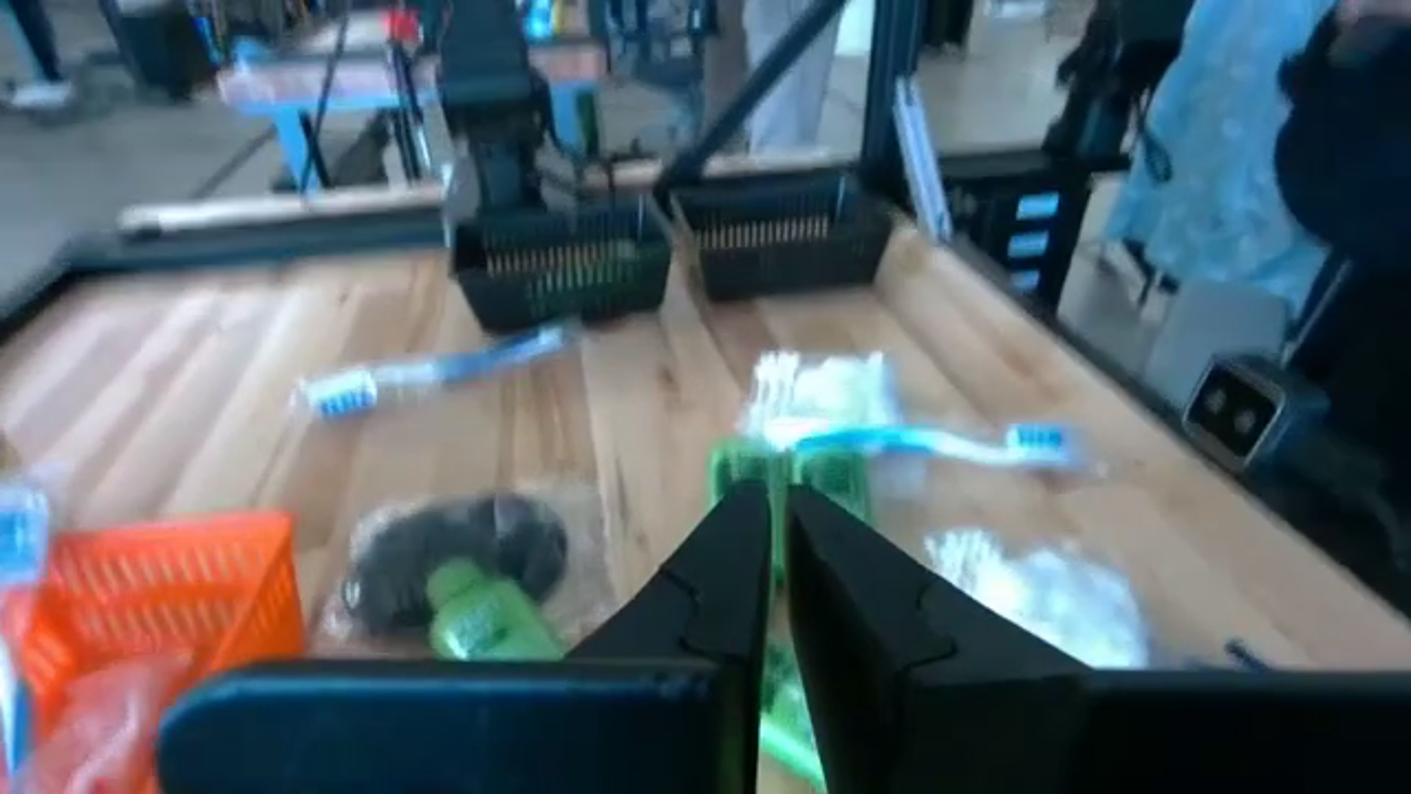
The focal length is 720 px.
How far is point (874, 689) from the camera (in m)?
0.07
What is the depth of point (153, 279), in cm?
60.0
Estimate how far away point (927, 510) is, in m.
0.35
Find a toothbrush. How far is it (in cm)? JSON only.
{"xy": [340, 395], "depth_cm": 42.7}
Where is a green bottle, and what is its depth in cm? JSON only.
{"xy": [488, 627], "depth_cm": 26.7}
